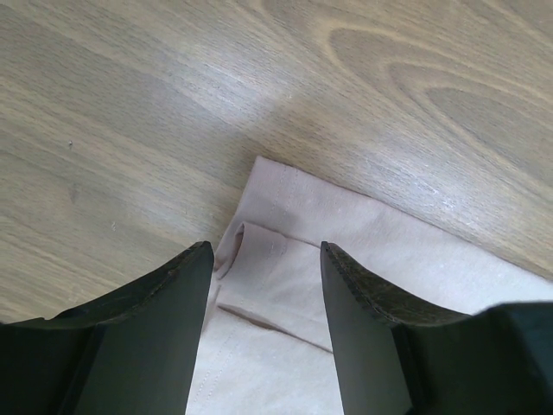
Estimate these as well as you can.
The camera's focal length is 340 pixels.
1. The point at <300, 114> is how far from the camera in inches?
6.8
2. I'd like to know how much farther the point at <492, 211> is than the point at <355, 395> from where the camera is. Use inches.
3.9
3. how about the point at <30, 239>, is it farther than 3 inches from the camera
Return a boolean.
True
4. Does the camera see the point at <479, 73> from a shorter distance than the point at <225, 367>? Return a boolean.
True
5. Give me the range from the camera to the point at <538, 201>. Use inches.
7.3
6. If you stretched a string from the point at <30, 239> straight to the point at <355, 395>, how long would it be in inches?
7.4
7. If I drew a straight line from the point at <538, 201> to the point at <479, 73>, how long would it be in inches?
3.1
